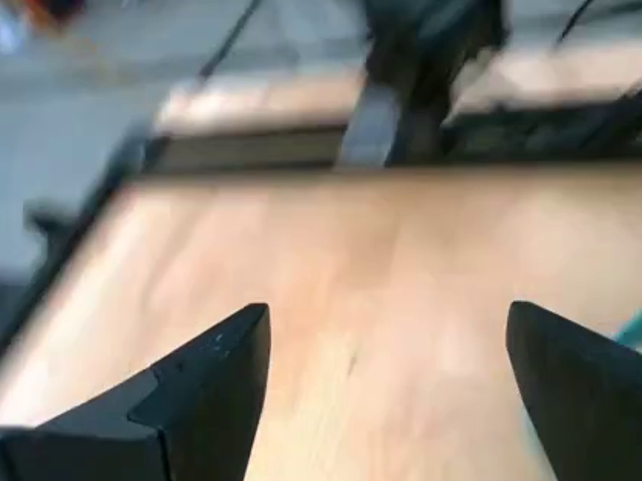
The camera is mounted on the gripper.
> If you measured from the camera, would the spot at pixel column 366, row 418 or the spot at pixel column 403, row 270 be closer? Answer in a sentence.
For the spot at pixel column 366, row 418 versus the spot at pixel column 403, row 270, closer to the camera is the spot at pixel column 366, row 418.
> Estimate how far from the lens the spot at pixel column 77, row 58 is. Use mm. Answer in a sentence.
The spot at pixel column 77, row 58 appears at a camera distance of 3389 mm.
> In terms of distance to the camera, which is greater: the spot at pixel column 399, row 112 or the spot at pixel column 153, row 146? Answer in a sentence.
Of the spot at pixel column 399, row 112 and the spot at pixel column 153, row 146, the one sitting further away is the spot at pixel column 153, row 146.
> Is the spot at pixel column 598, row 49 in excess of 200 mm from the lens?
yes
